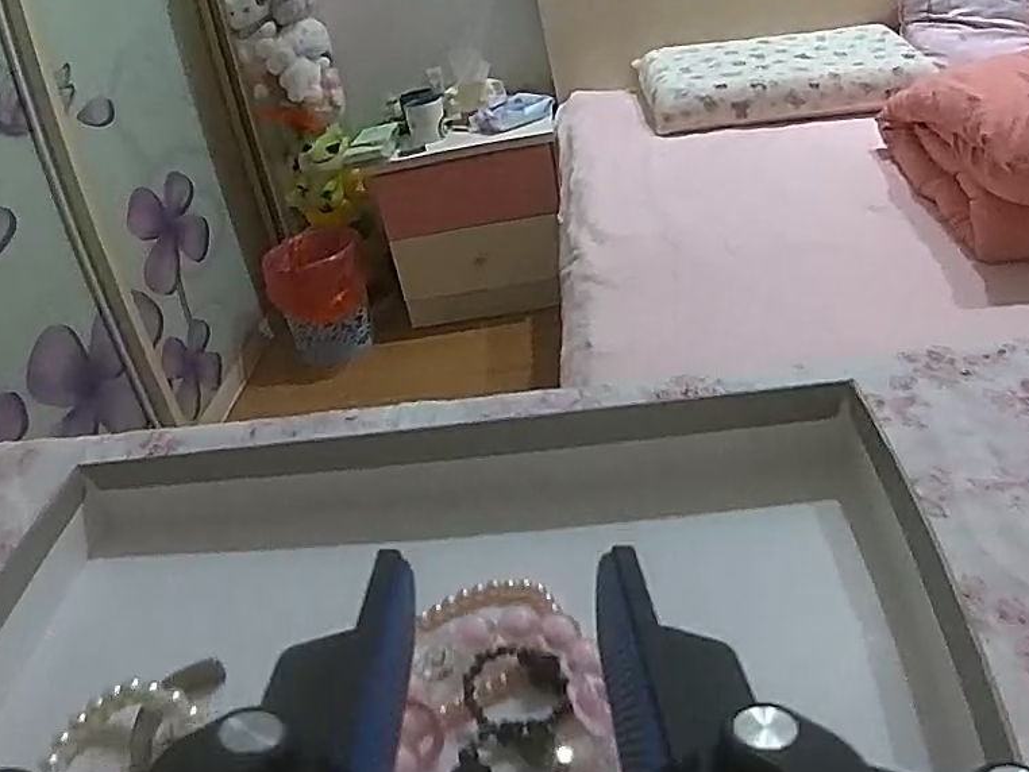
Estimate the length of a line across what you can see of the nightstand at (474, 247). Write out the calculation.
True size ≈ 46.4 cm
Opposite edges: (456, 131), (485, 316)
Size in the image = √((485 − 456)² + (316 − 131)²) = 187 px
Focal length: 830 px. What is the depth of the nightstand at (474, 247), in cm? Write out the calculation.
Depth = focal length × true size ÷ size in the image = 830 × 46.4 ÷ 187 = 205.9 cm
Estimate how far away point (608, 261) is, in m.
1.217
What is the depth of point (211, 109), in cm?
202.0
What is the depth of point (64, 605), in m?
0.301
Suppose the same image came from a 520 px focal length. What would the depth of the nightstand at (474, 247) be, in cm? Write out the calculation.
Depth = focal length × true size ÷ size in the image = 520 × 46.4 ÷ 187 = 129.0 cm
